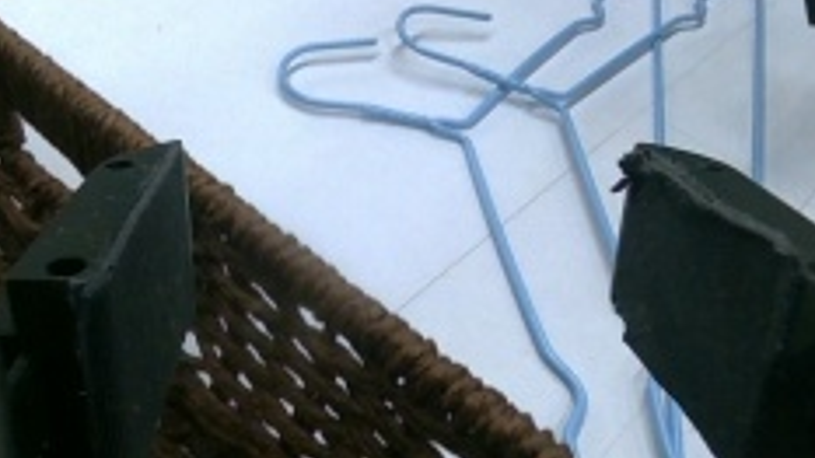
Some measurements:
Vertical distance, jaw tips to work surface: 15.7 centimeters
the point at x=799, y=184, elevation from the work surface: 0.0 centimeters
